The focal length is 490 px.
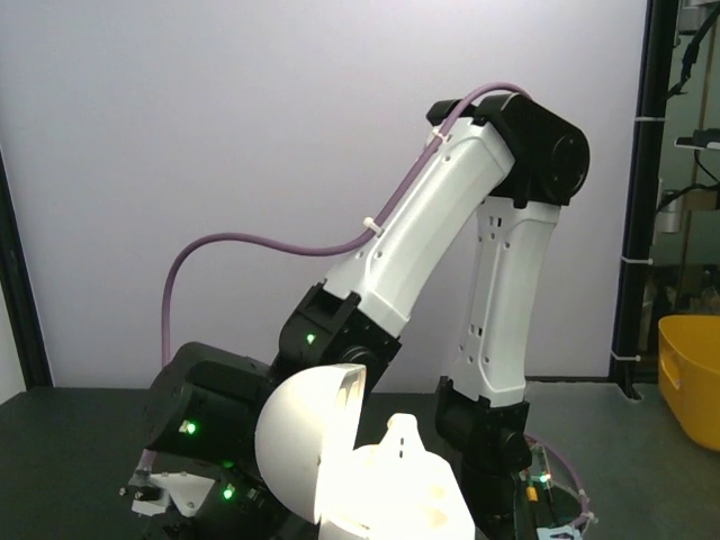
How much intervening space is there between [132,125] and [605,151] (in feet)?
2.377

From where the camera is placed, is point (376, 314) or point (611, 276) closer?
point (376, 314)

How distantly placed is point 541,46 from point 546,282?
351 millimetres

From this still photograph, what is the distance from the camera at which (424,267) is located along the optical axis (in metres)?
0.375

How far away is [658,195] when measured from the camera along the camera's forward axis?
68.4 cm

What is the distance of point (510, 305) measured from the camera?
0.439m

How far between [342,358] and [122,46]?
66.9 cm

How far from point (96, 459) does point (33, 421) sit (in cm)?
18.5

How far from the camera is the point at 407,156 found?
0.744 m

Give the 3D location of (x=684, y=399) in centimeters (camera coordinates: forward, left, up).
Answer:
(61.2, -42.6, -17.1)

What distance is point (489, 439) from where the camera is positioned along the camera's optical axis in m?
0.450

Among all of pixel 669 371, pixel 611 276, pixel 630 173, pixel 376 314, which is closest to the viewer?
pixel 376 314

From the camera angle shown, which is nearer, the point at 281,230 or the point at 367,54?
the point at 367,54

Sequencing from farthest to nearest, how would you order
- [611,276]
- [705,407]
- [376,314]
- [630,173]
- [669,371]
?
[611,276], [630,173], [669,371], [705,407], [376,314]

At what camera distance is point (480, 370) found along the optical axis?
1.479ft

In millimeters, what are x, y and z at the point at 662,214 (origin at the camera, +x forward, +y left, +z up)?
(689, -443, 82)

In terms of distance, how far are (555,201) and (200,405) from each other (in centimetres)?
32.3

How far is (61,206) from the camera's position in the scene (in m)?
0.829

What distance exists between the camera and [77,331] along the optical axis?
88.5 cm

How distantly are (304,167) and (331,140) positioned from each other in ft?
0.195

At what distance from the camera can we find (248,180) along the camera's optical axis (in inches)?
30.83

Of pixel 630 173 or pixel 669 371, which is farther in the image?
pixel 630 173

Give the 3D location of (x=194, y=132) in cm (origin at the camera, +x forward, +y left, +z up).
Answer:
(77.4, 25.6, 21.3)
